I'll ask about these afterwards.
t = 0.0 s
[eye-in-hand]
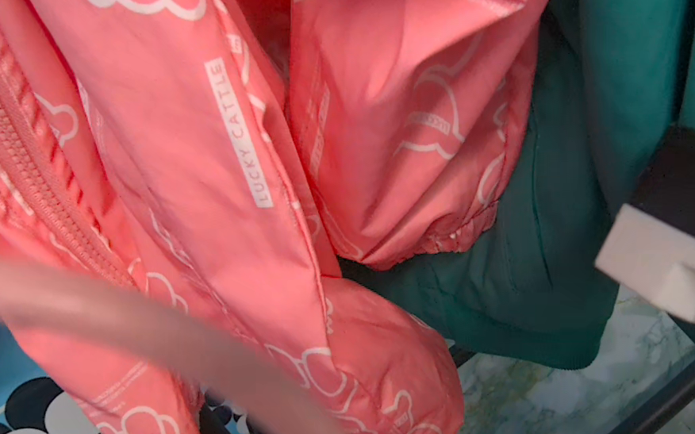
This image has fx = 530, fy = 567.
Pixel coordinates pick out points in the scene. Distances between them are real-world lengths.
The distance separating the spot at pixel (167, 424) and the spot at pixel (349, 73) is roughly 18.3 centimeters.
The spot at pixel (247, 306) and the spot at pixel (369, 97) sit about 7.0 centimeters from each other.
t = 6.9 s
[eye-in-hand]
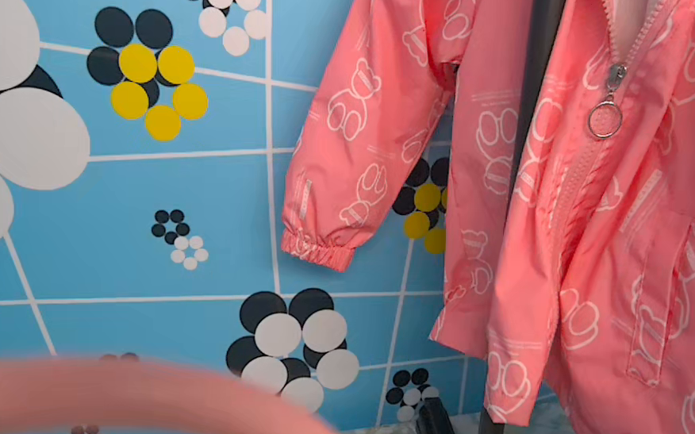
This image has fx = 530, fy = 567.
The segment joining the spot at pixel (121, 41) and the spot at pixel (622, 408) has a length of 50.0 centimeters.
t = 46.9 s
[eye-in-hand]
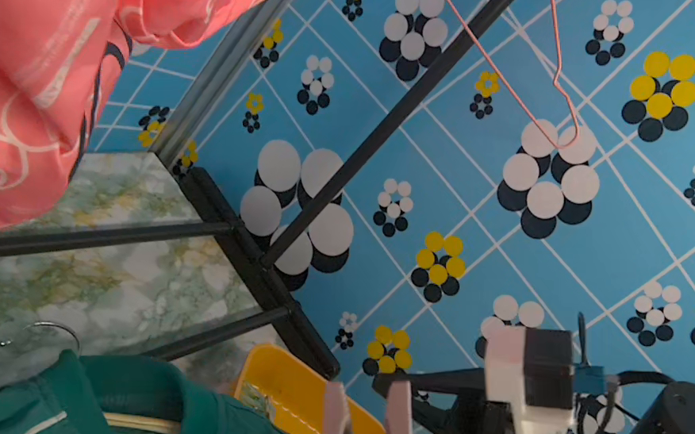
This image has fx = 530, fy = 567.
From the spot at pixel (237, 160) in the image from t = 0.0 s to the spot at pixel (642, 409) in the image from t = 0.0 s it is 38.1 centimeters.
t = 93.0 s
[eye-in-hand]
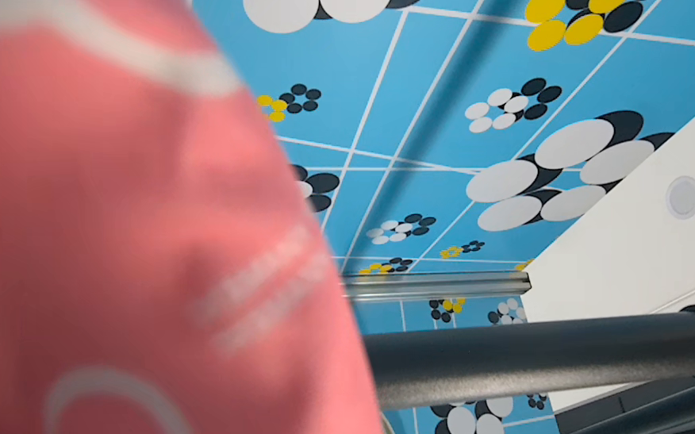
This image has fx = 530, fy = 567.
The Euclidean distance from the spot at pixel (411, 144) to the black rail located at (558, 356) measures 42.6 centimeters.
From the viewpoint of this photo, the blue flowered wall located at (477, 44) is 46.9 centimeters away.
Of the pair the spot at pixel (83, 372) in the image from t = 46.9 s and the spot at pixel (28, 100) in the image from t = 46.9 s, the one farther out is the spot at pixel (83, 372) in the image from t = 46.9 s.
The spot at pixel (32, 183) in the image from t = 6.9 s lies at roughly 52.3 centimeters from the camera.
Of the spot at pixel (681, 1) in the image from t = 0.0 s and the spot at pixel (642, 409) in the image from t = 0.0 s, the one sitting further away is the spot at pixel (642, 409) in the image from t = 0.0 s.
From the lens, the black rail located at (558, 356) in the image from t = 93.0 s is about 16.9 centimeters away.
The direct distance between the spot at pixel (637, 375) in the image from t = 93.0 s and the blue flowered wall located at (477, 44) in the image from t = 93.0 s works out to 34.8 centimeters.
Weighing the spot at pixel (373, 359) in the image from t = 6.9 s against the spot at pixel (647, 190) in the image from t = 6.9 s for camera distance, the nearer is the spot at pixel (647, 190) in the image from t = 6.9 s.
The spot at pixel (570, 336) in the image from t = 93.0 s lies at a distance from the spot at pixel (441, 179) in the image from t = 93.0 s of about 48.2 centimeters.
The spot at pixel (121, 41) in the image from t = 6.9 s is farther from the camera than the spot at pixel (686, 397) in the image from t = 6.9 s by 18.5 centimeters.
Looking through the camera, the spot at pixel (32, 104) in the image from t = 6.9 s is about 50.2 centimeters away.
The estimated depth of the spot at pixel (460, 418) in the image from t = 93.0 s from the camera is 82.0 centimeters.
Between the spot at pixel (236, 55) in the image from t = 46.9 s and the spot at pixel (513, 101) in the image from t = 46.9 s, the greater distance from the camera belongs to the spot at pixel (236, 55) in the image from t = 46.9 s.
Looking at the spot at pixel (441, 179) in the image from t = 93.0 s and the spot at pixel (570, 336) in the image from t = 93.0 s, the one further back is the spot at pixel (441, 179) in the image from t = 93.0 s.
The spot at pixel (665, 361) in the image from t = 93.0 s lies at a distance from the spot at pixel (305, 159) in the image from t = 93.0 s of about 43.8 centimeters.
